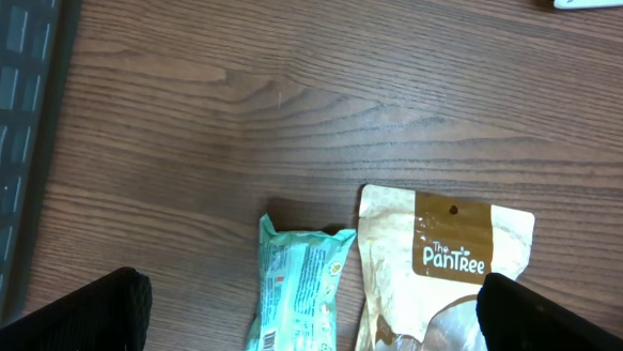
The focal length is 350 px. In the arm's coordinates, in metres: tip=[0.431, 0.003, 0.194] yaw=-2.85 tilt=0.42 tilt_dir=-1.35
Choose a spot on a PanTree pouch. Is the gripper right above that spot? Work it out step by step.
PanTree pouch: pixel (436, 240)
Spot straight below the gripper: (302, 196)
Gap right in the image ~ 0.107 m
Gap up in the image ~ -0.031 m
Image right, in the arm's axes = (cos(yaw), sin(yaw)) = (cos(-2.85), sin(-2.85)) = (-0.958, -0.287)
Image up, in the arm's axes = (-sin(yaw), cos(yaw)) = (0.287, -0.958)
Move = gap right * image right + gap up * image up = 0.107 * (-0.958, -0.287) + (-0.031) * (0.287, -0.958) = (-0.111, -0.001) m
New position = tip + move = (0.431, 0.003) + (-0.111, -0.001) = (0.320, 0.002) m
Length of the move = sqrt((-0.111)**2 + (-0.001)**2) = 0.111 m
Lined up (within 0.02 m)? 0.111 >= 0.02, so no
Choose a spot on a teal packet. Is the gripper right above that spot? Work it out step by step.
Teal packet: pixel (301, 256)
Spot straight below the gripper: (302, 196)
Gap right in the image ~ 0.000 m
Gap up in the image ~ -0.043 m
Image right, in the arm's axes = (cos(yaw), sin(yaw)) = (cos(-2.85), sin(-2.85)) = (-0.958, -0.287)
Image up, in the arm's axes = (-sin(yaw), cos(yaw)) = (0.287, -0.958)
Move = gap right * image right + gap up * image up = 0.000 * (-0.958, -0.287) + (-0.043) * (0.287, -0.958) = (-0.012, 0.041) m
New position = tip + move = (0.431, 0.003) + (-0.012, 0.041) = (0.419, 0.044) m
Length of the move = sqrt((-0.012)**2 + 0.041**2) = 0.043 m
Lined up (within 0.02 m)? 0.043 >= 0.02, so no
